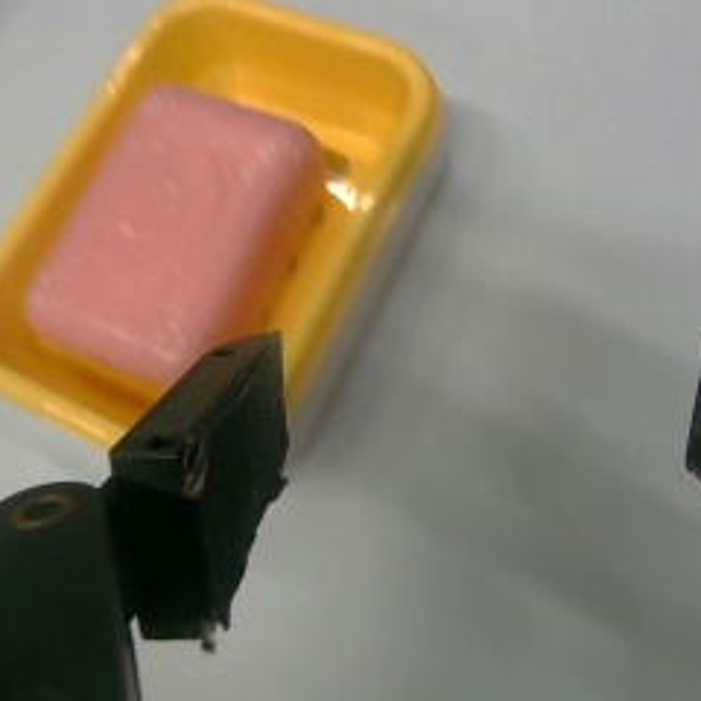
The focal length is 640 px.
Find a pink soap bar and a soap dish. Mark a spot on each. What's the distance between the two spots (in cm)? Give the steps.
Pink soap bar: at (156, 281), depth ≈ 15.3 cm
Soap dish: at (261, 54), depth ≈ 19.1 cm
Offset across the image ≈ 7.5 cm
Depth offset = 19.1 − 15.3 = 3.8 cm
Distance = √(offset across the image² + depth offset²) = √(7.5² + 3.8²) = 8.4 cm
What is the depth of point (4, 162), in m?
0.219
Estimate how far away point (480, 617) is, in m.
0.164
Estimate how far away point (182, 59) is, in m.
0.191
